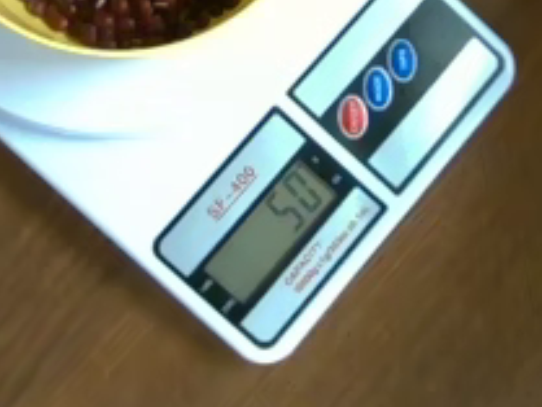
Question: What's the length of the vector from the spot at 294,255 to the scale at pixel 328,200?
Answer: Roughly 0.9 in.

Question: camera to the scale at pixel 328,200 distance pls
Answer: Roughly 12.1 in from the viewpoint.

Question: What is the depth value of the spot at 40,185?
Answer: Its depth is about 12.6 in.

